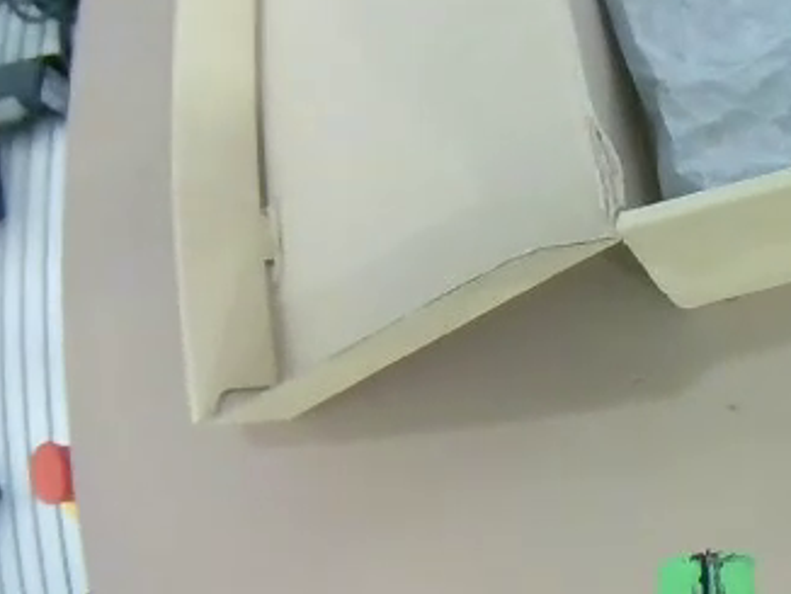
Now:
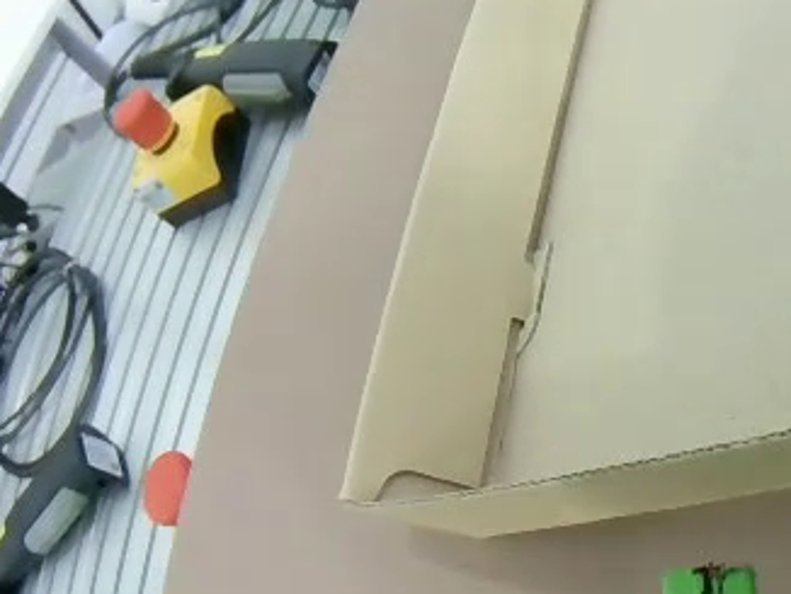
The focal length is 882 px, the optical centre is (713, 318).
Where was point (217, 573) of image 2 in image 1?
[118, 518]
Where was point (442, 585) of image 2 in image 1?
[277, 461]
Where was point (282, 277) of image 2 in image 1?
[89, 279]
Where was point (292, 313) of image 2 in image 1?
[106, 305]
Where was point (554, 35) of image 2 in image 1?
[240, 35]
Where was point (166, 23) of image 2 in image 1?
out of view
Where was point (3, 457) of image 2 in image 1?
out of view
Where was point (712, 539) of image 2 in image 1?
[439, 373]
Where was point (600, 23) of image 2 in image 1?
[272, 15]
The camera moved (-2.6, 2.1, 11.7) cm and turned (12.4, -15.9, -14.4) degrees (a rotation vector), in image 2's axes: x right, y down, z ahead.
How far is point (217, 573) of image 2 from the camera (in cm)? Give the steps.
Match in image 1: (118, 518)
Lens distortion: too large to triangulate
Estimated depth ≈ 28.7 cm
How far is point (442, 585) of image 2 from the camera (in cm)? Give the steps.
Match in image 1: (277, 461)
Lens distortion: too large to triangulate
Estimated depth ≈ 25.7 cm
